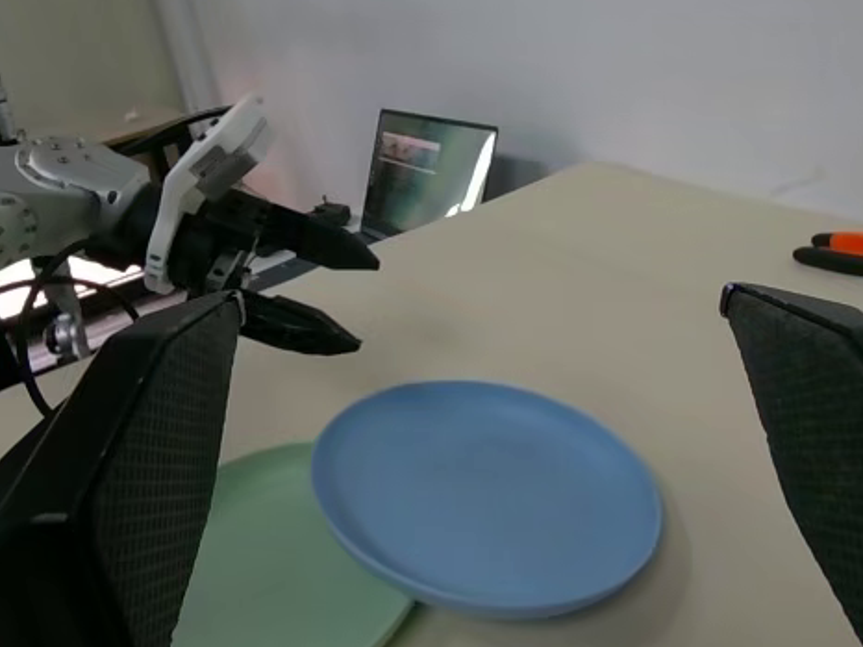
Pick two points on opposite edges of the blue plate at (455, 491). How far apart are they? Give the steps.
True size ≈ 18.5 cm
Edge pixels: (313, 456), (656, 541)
Size in pixels = √((656 - 313)² + (541 - 456)²) = 353 px
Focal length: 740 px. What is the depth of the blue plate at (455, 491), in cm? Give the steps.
Depth = focal length × true size / size in pixels = 740 × 18.5 / 353 = 38.8 cm
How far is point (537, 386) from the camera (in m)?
0.512
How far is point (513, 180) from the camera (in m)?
1.073
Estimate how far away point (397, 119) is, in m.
1.172
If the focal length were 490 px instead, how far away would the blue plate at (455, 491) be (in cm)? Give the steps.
Depth = focal length × true size / size in pixels = 490 × 18.5 / 353 = 25.7 cm
